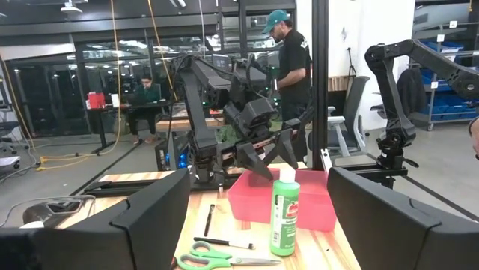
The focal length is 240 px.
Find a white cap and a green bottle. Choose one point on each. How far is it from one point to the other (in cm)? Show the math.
White cap: at (287, 172), depth: about 44.5 cm
Green bottle: at (281, 237), depth: about 45.0 cm
Gap across the image: about 12.3 cm
Depth gap = 45.0 - 44.5 = 0.5 cm
Total distance = sqrt(gap across the image^2 + depth gap^2) = sqrt(12.3^2 + 0.5^2) = 12.3 cm
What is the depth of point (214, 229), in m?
0.561
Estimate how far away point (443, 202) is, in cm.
214.6
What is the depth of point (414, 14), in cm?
412.5
